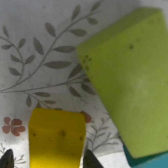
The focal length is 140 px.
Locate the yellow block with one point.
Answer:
[56, 144]

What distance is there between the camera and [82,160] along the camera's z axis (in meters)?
0.10

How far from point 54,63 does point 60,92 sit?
0.02 m

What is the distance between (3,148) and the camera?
97 mm

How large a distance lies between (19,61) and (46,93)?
22mm

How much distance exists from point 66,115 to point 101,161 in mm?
47

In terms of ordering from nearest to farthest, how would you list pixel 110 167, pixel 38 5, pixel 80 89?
1. pixel 38 5
2. pixel 80 89
3. pixel 110 167

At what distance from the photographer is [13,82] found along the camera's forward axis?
72 millimetres

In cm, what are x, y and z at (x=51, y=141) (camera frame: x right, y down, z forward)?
(-1.7, 2.8, 7.3)

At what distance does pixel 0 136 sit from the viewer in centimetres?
9.1

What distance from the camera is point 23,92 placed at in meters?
0.07

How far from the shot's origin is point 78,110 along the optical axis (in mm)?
83

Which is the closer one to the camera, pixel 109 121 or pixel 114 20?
pixel 114 20

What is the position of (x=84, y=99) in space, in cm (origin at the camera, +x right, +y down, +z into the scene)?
(-0.1, 0.8, 8.0)

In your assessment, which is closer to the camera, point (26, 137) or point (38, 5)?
point (38, 5)

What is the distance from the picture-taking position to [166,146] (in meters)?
0.08
